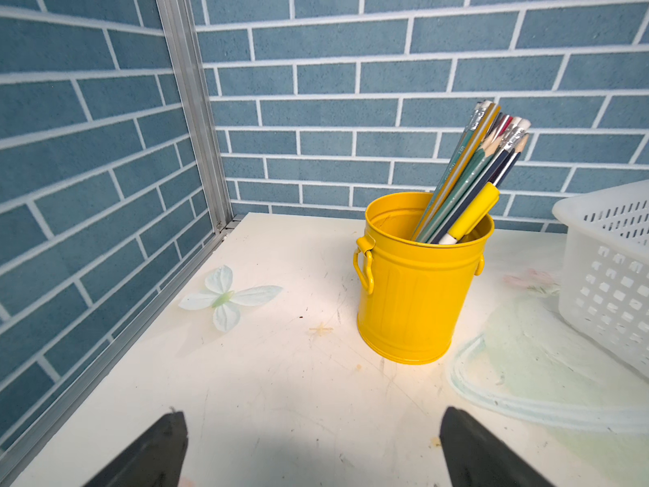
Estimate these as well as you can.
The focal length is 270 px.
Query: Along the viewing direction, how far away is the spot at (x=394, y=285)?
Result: About 21.3cm from the camera.
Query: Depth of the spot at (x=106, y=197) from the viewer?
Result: It's roughly 30.8cm from the lens.
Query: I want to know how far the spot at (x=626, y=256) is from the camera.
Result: The camera is 20.4cm from the spot at (x=626, y=256).
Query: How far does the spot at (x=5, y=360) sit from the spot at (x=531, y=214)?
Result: Looks like 64.8cm.
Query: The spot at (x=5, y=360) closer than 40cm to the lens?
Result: Yes
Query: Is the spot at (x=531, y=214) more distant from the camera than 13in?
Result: Yes
